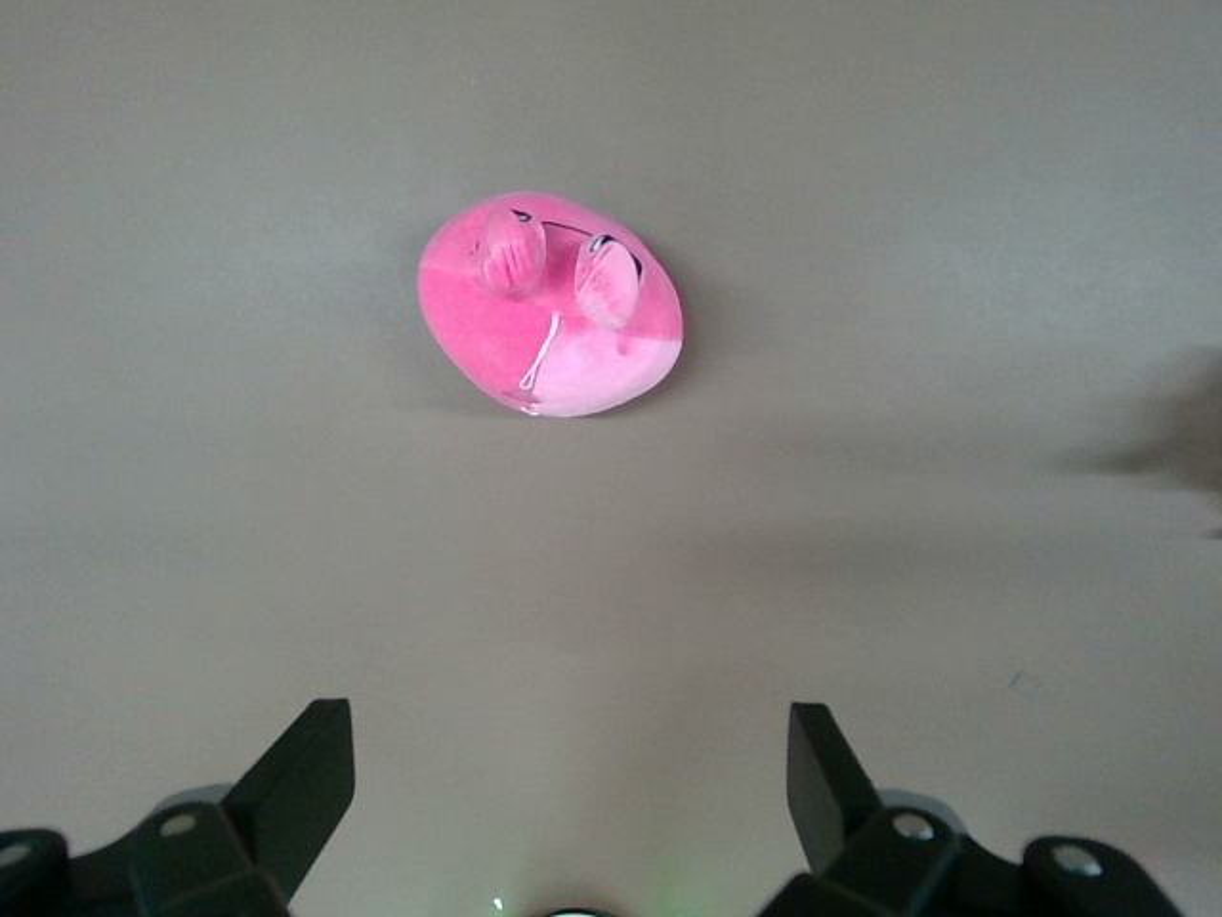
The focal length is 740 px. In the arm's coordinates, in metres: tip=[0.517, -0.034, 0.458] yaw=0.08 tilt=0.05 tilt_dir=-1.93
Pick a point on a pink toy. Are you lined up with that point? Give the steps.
Pink toy: at (548, 304)
Where the gripper would land: (616, 468)
Error right in the image ≈ -0.036 m
Error up in the image ≈ 0.122 m
Image right, in the arm's axes = (cos(yaw), sin(yaw)) = (cos(0.08), sin(0.08)) = (0.997, 0.080)
Image up, in the arm's axes = (-sin(yaw), cos(yaw)) = (-0.080, 0.997)
Move = error right · image right + error up · image up = -0.036 · (0.997, 0.080) + 0.122 · (-0.080, 0.997) = (-0.046, 0.119) m
Target = tip + move = (0.517, -0.034) + (-0.046, 0.119) = (0.471, 0.085) m
Distance to move = √((-0.046)² + 0.119²) = 0.128 m
Lined up (within 0.02 m)? 0.128 ≥ 0.02, so no
